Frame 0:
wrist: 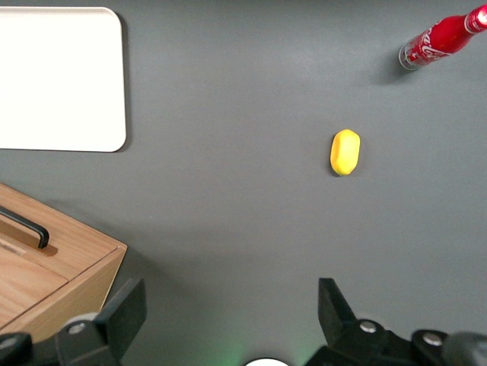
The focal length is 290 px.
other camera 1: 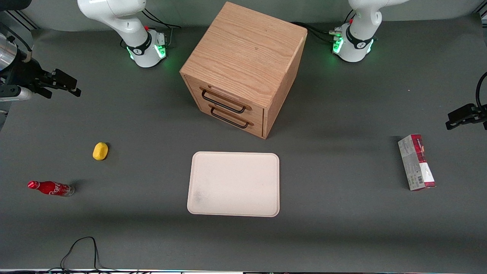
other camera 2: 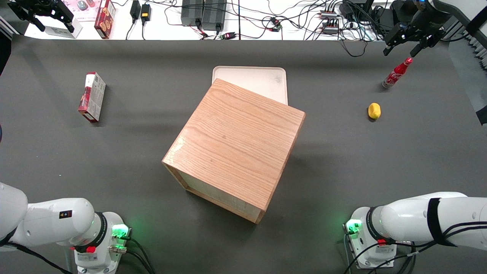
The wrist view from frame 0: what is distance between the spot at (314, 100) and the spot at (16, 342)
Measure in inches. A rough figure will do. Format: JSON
{"estimate_in": 21}
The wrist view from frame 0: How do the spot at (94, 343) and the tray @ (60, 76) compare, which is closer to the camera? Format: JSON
{"estimate": "spot at (94, 343)"}
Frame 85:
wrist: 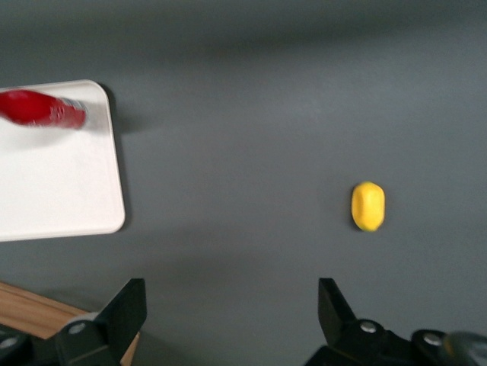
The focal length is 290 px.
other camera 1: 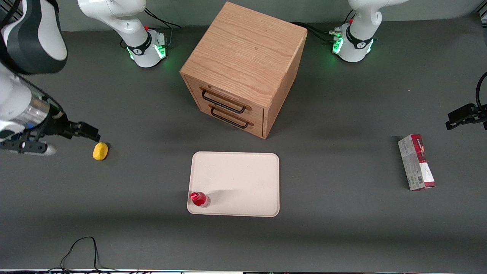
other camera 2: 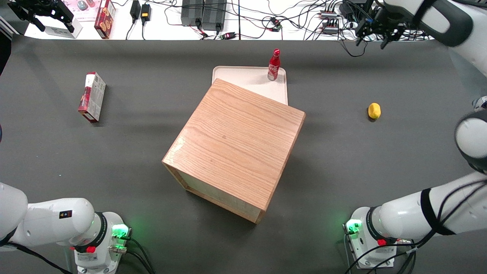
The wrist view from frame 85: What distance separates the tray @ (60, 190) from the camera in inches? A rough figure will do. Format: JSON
{"estimate_in": 20}
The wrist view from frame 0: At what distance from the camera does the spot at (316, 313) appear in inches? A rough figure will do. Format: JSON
{"estimate_in": 24}
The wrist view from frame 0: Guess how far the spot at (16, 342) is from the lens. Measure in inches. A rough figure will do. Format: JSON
{"estimate_in": 4}
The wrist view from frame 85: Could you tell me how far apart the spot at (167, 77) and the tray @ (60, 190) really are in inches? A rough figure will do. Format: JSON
{"estimate_in": 11}
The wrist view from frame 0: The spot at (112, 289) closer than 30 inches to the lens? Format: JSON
{"estimate": true}
